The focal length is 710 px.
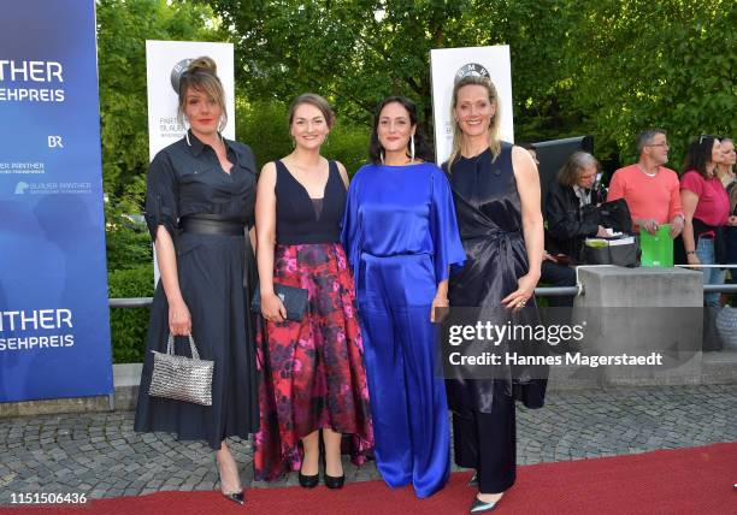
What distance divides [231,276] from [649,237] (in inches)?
152

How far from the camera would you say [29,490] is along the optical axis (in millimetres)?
3836

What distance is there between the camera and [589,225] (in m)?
6.05

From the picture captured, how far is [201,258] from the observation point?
3.50m

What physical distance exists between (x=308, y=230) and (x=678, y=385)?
3.53 metres

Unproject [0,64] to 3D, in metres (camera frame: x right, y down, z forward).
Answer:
(-2.33, -1.23, 4.52)

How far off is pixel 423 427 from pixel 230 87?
11.2 feet

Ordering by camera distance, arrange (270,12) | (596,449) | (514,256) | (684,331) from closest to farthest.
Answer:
(514,256) < (596,449) < (684,331) < (270,12)

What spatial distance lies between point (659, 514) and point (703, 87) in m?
5.92

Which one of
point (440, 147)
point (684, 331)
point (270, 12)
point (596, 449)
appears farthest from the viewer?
point (270, 12)

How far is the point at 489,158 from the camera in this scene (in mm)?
3441

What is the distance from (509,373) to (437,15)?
14468 millimetres

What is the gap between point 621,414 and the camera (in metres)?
4.94

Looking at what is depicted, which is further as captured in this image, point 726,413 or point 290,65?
point 290,65

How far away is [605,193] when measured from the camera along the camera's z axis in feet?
22.6

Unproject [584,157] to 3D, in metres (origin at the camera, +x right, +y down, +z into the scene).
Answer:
(1.86, -0.86, 6.12)

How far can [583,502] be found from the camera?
3596 mm

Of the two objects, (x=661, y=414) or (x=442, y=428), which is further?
(x=661, y=414)

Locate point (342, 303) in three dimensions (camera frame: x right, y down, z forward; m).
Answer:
(-0.13, 0.24, 3.71)

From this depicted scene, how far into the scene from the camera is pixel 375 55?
17.2m

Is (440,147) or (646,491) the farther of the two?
(440,147)

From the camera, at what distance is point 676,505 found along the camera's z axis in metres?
3.53

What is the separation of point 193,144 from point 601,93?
31.9 feet
